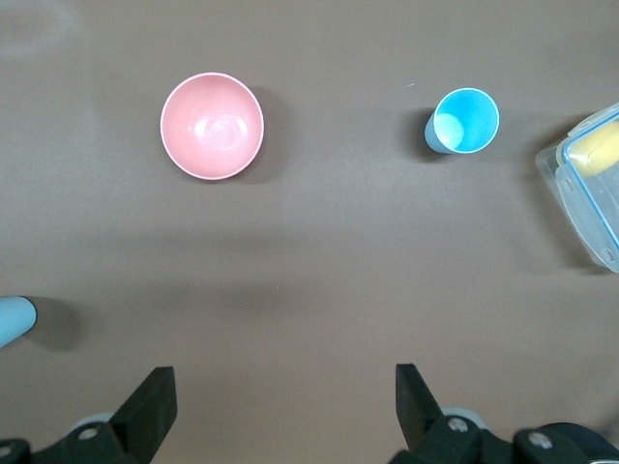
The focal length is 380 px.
**Jaw opening for the light-blue cup located at (462, 125)? Tell me briefly.**
About 8.0 cm.

**Say the depth of the light-blue cup located at (462, 125). Tell me briefly.**
Looks like 50.6 cm.

